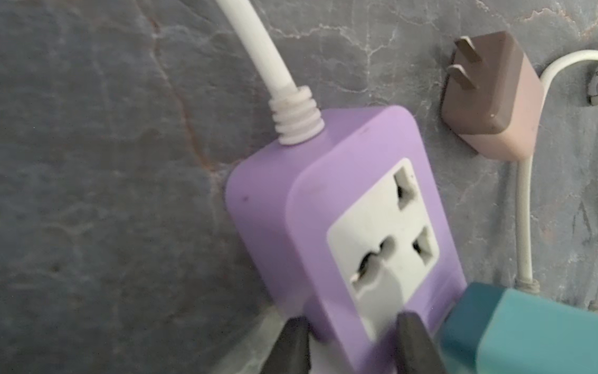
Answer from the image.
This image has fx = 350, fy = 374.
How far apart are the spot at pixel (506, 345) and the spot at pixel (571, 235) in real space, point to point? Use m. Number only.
0.224
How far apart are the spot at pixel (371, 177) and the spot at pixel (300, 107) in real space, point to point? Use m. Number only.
0.025
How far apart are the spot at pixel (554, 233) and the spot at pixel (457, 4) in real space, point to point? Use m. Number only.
0.172
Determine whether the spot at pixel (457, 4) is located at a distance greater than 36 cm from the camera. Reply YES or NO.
NO.
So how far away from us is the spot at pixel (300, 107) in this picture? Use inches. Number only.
3.6
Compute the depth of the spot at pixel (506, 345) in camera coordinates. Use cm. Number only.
9.1
